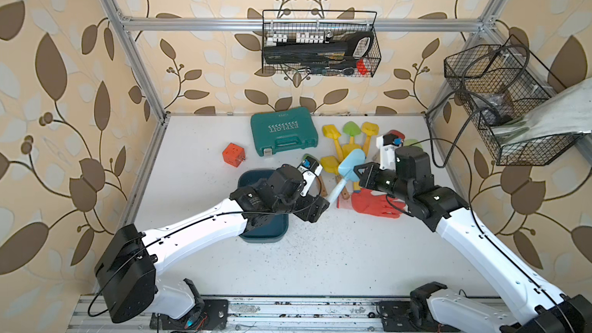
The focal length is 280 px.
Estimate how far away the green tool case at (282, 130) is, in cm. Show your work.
Edge pixels: (252, 135), (313, 125)
Actual size ≈ 25.0 cm
Size in pixels = √((313 − 252)² + (135 − 125)²) = 62 px
Distance = focal length × actual size ÷ size in pixels = 280 × 25.0 ÷ 62 = 112.9 cm
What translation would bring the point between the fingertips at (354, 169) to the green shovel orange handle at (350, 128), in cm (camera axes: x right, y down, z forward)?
8.3, -13.4, 37.6
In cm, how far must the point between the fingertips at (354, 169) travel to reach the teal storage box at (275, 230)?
29.2
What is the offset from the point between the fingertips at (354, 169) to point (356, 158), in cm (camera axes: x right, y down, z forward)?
0.1, -3.2, -0.8
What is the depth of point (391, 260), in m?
0.851
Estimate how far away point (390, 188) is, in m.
0.663
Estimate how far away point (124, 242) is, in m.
0.429
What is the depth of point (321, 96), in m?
1.199
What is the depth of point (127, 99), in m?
1.039
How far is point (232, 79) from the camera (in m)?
1.125
